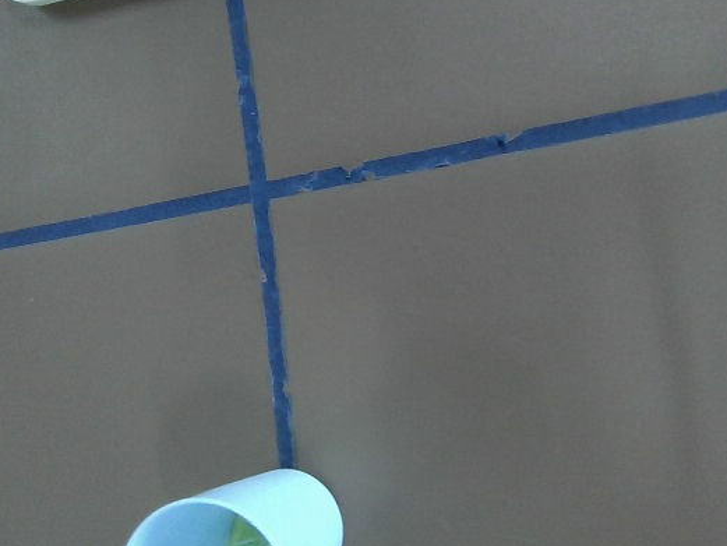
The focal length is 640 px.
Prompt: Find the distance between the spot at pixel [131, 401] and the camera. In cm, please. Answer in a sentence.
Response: From the lens, the spot at pixel [131, 401] is about 36.1 cm away.

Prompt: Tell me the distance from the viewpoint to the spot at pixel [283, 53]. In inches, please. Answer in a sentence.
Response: The spot at pixel [283, 53] lies at roughly 13.3 in from the camera.

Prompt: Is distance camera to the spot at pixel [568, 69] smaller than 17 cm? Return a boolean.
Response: False

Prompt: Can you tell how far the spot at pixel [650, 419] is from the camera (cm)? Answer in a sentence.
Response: In camera coordinates, the spot at pixel [650, 419] has a depth of 28.1 cm.

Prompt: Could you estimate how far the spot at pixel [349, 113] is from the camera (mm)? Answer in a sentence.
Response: From the viewpoint of this photo, the spot at pixel [349, 113] is 327 mm away.

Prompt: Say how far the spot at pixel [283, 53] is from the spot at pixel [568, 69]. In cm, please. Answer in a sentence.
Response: The vector from the spot at pixel [283, 53] to the spot at pixel [568, 69] has a length of 14.6 cm.

